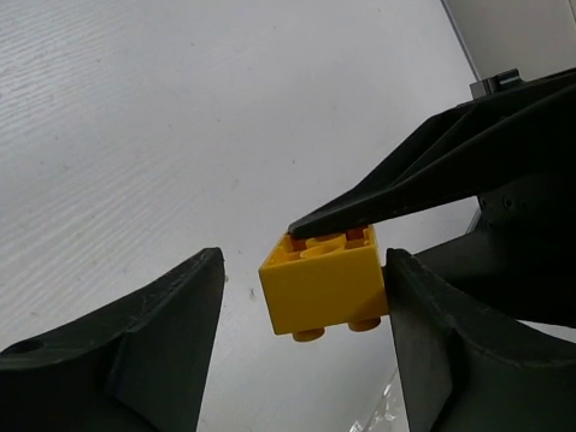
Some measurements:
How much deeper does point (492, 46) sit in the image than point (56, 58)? 0.454 m.
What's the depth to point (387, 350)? 0.480 m.
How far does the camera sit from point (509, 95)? 0.143 m.
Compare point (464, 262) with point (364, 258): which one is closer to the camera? Point (364, 258).
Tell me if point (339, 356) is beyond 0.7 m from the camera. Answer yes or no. No.
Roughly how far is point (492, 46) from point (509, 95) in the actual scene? 0.719 m.
